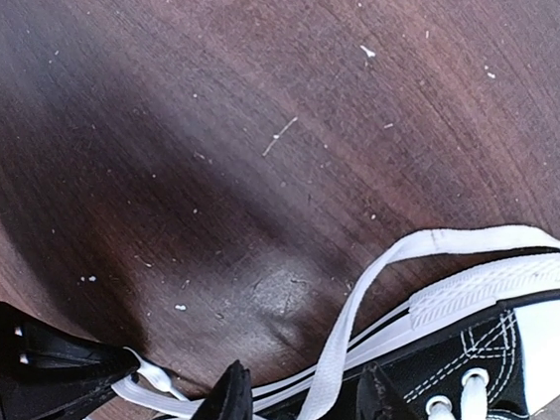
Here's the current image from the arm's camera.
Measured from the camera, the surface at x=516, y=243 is 0.11 m away.
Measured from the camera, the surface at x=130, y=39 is 0.12 m away.
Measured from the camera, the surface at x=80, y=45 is 0.12 m away.
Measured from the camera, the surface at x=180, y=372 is 0.16 m away.
